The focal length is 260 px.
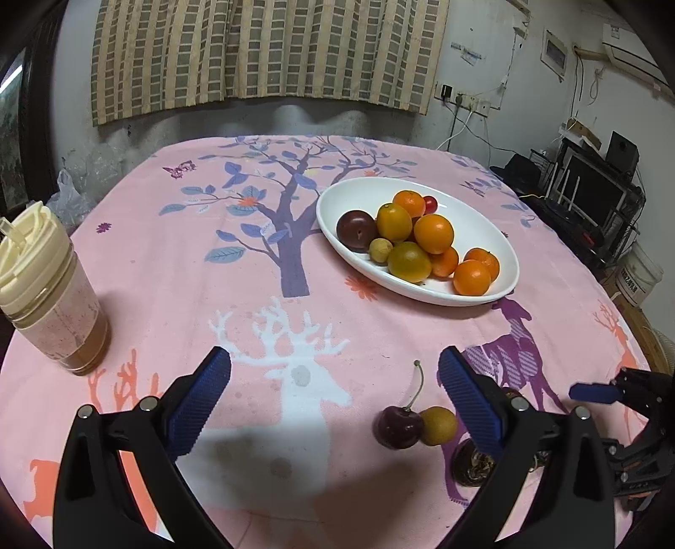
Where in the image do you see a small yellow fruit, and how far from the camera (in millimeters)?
[438, 425], 136 millimeters

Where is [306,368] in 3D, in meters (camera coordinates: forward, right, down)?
(0.178, -0.020, 0.064)

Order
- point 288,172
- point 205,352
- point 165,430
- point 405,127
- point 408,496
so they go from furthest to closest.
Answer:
point 405,127 > point 288,172 > point 205,352 > point 408,496 > point 165,430

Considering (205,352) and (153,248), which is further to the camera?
(153,248)

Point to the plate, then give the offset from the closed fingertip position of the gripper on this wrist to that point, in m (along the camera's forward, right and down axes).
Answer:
[485,220], offset (0.201, 0.225, -0.120)

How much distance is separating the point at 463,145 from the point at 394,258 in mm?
1205

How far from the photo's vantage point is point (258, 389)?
6.28 inches

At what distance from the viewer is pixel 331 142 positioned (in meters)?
0.555

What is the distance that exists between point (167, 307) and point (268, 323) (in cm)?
9.3

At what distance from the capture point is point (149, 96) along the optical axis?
24.82 inches

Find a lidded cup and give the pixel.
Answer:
[46,292]

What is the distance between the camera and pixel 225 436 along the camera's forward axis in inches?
5.11

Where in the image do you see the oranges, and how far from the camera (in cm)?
(433, 233), 21.1 cm

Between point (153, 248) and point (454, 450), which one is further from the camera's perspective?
point (153, 248)

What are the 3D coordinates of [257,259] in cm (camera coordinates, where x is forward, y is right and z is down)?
(25.2, -7.6, -1.8)

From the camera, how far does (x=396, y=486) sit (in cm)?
11.9

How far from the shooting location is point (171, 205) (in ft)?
0.991

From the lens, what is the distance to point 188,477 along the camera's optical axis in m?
0.103

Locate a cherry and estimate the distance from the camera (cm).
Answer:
[397, 428], 13.3 cm

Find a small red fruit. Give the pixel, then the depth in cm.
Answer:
(430, 204), 34.3 cm

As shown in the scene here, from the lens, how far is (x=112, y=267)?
0.208 meters

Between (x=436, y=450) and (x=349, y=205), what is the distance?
292 millimetres

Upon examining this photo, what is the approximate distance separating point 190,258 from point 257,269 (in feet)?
0.246
